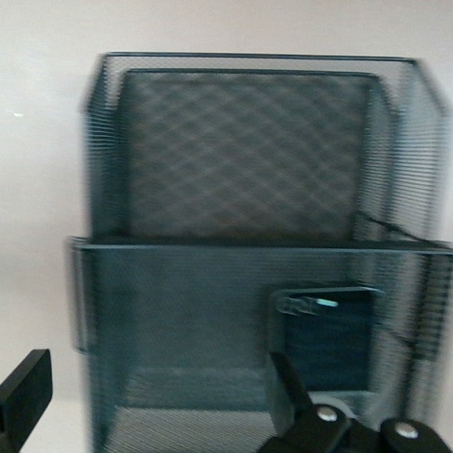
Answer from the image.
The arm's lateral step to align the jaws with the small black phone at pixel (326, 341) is 111 millimetres to the right.
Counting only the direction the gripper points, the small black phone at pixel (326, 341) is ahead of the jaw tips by 90 millimetres.
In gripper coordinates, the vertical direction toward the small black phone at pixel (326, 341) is down.
